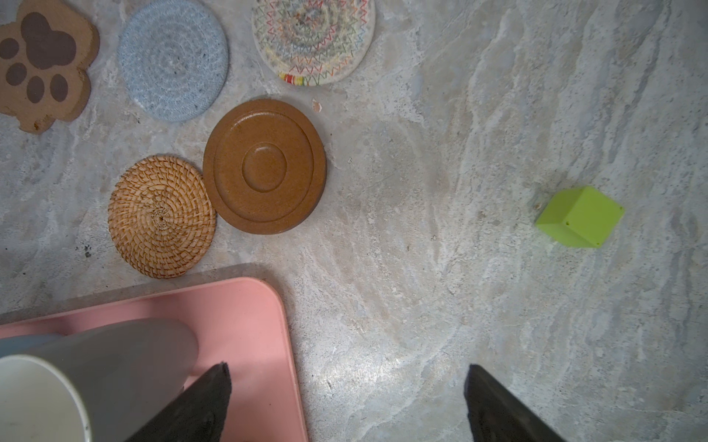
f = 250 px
So how far away from us is point (x=319, y=118) in this picture? Roughly is fine. Tell me briefly.
219mm from the camera.

Does point (x=366, y=350) lie beyond 100mm of the camera? (Y/N)
Y

Which is nearer to us in this shot, the grey-brown cup at (x=96, y=367) or the green cube at (x=580, y=217)? Tell me briefly.
Should be the grey-brown cup.

